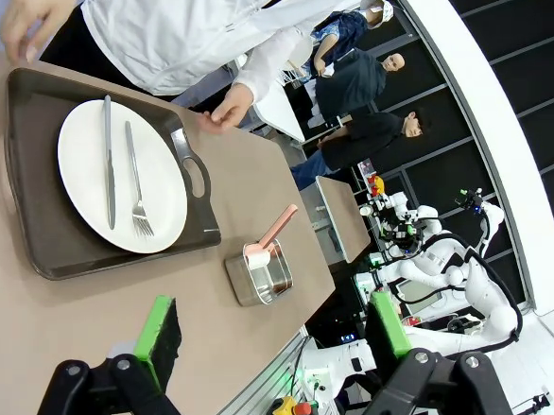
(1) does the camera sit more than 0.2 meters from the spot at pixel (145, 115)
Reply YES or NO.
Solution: YES
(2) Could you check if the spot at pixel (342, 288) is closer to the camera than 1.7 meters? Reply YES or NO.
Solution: NO
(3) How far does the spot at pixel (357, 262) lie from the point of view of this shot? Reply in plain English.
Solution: 2.28 meters from the camera.
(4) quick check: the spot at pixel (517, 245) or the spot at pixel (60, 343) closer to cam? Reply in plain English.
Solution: Looks like the spot at pixel (60, 343).
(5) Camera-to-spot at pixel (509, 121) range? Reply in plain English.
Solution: The camera is 3.47 meters from the spot at pixel (509, 121).
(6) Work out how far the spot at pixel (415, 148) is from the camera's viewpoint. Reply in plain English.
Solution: Close to 4.22 meters.
